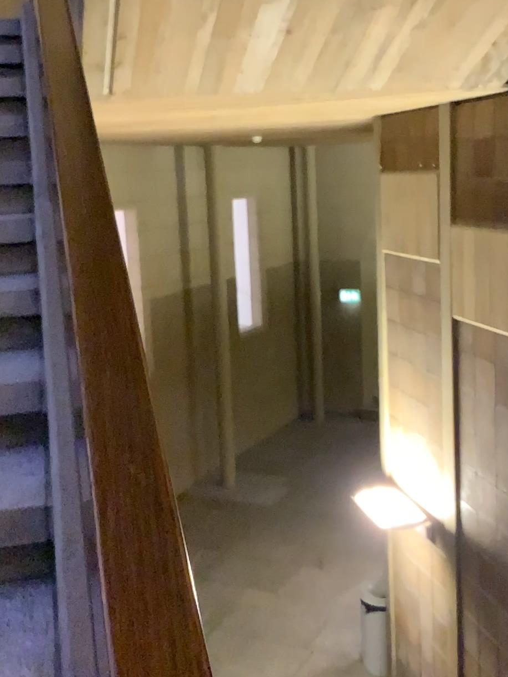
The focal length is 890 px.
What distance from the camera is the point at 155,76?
418cm

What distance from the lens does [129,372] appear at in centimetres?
58

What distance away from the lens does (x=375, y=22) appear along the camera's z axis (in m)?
3.90

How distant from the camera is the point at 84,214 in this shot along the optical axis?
753 mm

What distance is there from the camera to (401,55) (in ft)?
14.1

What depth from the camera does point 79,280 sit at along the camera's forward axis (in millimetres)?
696

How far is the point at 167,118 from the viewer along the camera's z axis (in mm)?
4946

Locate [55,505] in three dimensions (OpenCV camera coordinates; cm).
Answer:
(-31, 26, 144)

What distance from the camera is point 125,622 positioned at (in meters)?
0.46

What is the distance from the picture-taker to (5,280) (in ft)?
7.37
